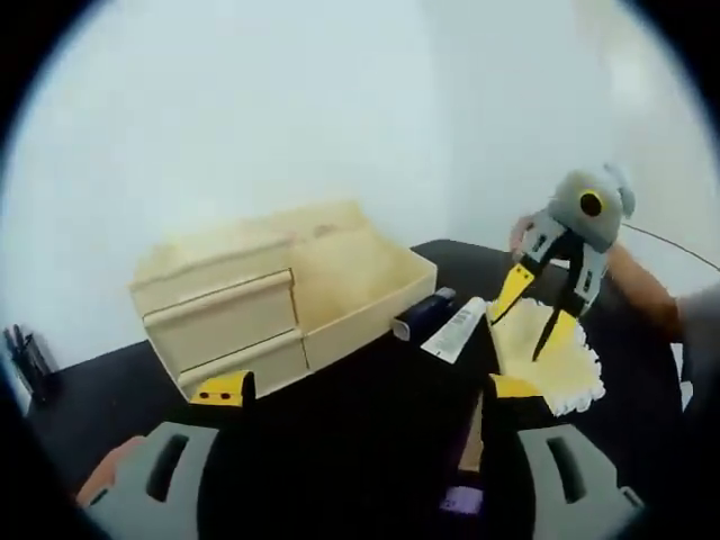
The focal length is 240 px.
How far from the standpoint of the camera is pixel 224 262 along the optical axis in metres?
0.149

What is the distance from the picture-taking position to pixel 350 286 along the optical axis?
349 millimetres

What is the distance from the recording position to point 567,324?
0.227 m

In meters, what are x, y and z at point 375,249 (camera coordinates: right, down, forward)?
(0.016, -0.037, 0.398)

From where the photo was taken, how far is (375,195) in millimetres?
523

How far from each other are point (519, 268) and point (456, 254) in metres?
0.418

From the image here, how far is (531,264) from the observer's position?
174 millimetres

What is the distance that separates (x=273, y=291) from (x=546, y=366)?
0.909 ft

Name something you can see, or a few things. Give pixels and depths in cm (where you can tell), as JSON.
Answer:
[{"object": "pen holder", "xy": [28, 356]}, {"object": "purple cap", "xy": [462, 501]}, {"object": "white tube", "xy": [456, 329], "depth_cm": 27.2}, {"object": "black table", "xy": [338, 416], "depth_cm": 18.2}, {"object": "wooden drawer box", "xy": [219, 309], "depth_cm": 15.5}, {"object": "dark blue bottle", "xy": [425, 313], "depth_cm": 29.4}]

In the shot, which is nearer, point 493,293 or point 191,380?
point 191,380

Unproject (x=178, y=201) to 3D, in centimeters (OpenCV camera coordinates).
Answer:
(-28.1, -10.4, 26.6)

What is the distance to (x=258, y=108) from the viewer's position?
0.301 metres

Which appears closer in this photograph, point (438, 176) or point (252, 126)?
point (252, 126)

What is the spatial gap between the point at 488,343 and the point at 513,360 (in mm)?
51

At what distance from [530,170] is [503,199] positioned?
0.386ft

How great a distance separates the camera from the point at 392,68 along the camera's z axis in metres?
0.437

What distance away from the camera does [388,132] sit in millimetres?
495
